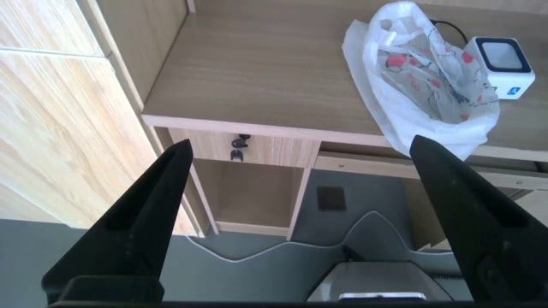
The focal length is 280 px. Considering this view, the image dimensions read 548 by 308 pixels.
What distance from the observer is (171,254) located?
3.378ft

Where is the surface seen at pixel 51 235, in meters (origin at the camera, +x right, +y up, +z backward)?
(-0.853, -0.278, -1.047)

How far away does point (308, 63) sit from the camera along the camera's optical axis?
566mm

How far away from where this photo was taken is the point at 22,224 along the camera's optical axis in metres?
1.067

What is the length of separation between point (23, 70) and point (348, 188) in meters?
1.092

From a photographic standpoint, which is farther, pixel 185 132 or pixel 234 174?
pixel 234 174

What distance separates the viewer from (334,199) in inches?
46.70

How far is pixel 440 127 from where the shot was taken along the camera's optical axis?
1.325 feet

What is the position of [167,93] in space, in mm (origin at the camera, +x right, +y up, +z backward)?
(-192, 119, -487)

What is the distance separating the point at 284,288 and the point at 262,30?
0.826m

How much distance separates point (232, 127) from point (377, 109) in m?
0.249

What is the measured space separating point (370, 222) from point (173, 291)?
77.9 centimetres

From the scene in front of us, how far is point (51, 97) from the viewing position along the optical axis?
0.433 meters

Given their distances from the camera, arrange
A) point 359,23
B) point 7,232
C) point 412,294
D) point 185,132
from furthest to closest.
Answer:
point 7,232 > point 412,294 > point 359,23 > point 185,132

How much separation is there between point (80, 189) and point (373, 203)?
3.385 ft

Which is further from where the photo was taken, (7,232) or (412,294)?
(7,232)

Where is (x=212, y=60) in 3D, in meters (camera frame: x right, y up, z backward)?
(-0.127, 0.199, -0.549)

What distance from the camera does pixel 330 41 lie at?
0.617 meters

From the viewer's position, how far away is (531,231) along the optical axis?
7.7cm

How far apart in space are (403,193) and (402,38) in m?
0.801

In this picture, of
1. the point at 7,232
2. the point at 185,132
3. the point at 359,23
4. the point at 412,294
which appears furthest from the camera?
the point at 7,232

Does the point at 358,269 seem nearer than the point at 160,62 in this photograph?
No

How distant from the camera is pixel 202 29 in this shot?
60.5 cm
